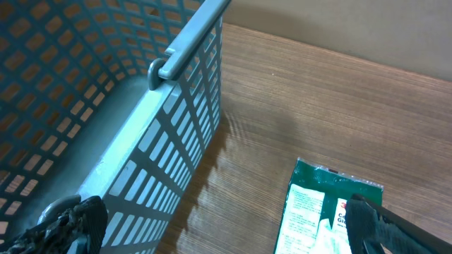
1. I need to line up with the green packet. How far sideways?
It comes to 15.0 centimeters right.
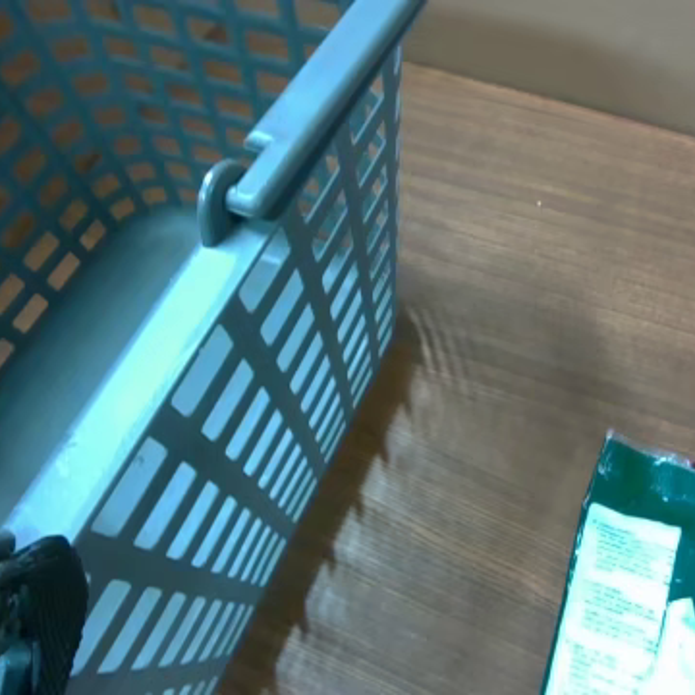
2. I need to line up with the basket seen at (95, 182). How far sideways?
It comes to 22.3 centimeters left.
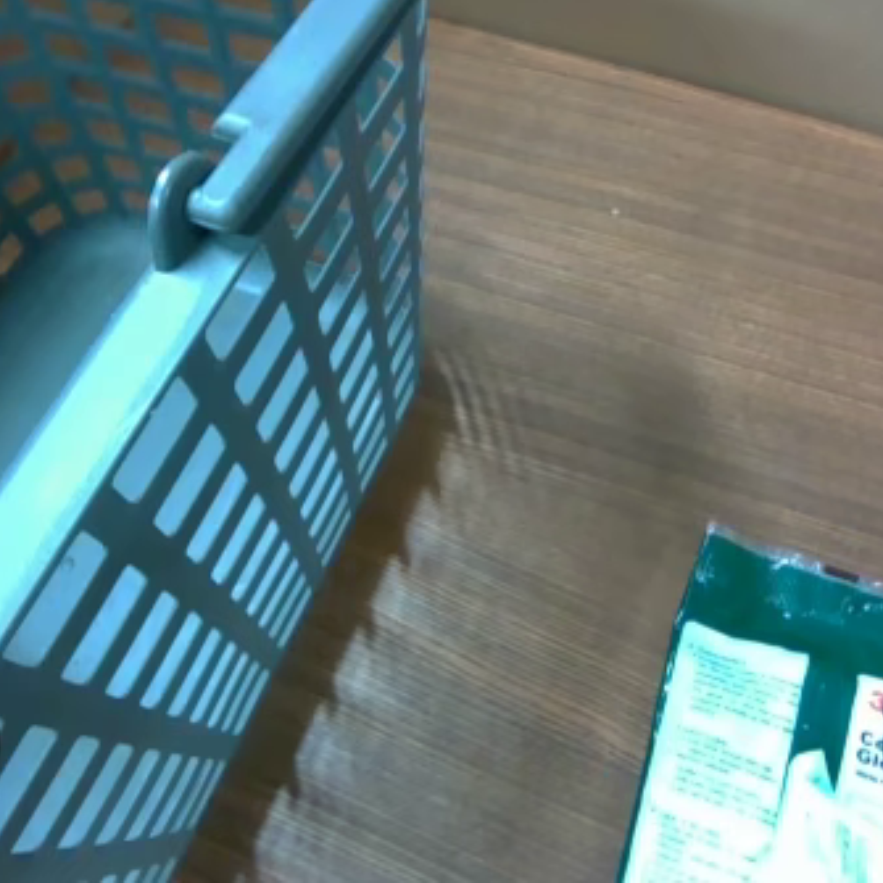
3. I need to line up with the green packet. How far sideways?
It comes to 15.0 centimeters right.
